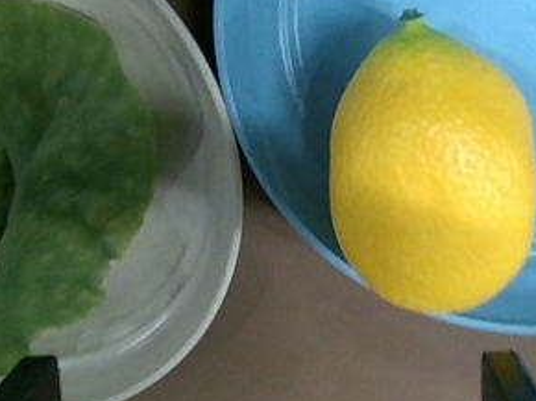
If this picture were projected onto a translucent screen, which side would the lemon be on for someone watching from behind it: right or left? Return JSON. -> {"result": "left"}
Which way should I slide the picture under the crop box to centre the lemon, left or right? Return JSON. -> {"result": "left"}
